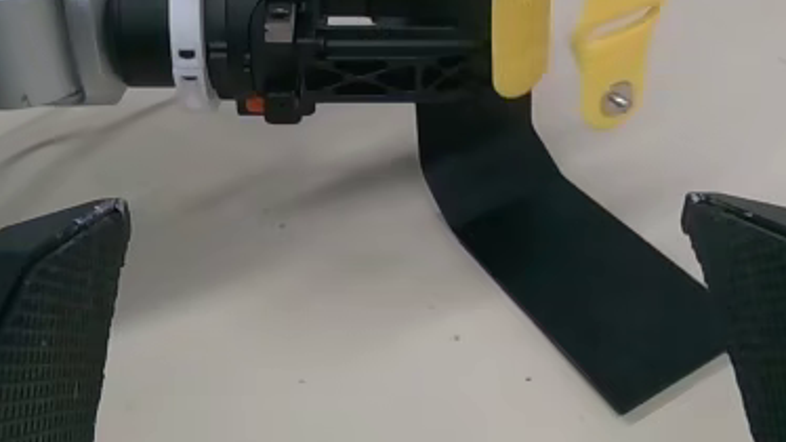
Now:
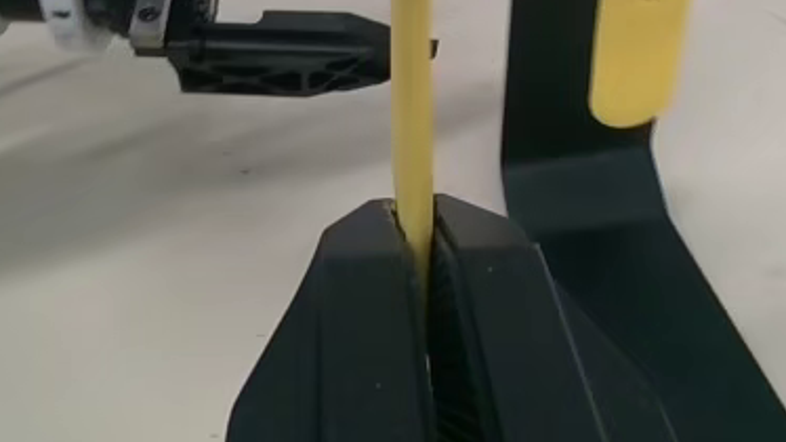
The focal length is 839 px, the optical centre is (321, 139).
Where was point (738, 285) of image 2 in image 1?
hidden
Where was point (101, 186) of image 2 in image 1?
[148, 240]
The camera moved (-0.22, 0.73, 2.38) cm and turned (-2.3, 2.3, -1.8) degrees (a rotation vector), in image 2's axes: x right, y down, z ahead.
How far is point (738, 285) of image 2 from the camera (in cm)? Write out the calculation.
In image 1: hidden, so can't triangulate
Depth ≈ 24.9 cm
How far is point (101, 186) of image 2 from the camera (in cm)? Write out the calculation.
In image 1: (148, 240)
Lens distortion: small
Corrected for the turn = (148, 240) rotated by (2.3, -2.3, 1.8) degrees = (111, 201)
Disparity in y = 201 - 186 = 15 px
Pixels from centre = 201 - 139 = 62 px
Depth = (focal length · move down - pixels from centre · move ahead) / disparity = (839 · 0.73 - 62 · 2.38) / 15 = (612.47 - 147.56) / 15 = 464.91 / 15 = 31.0 cm
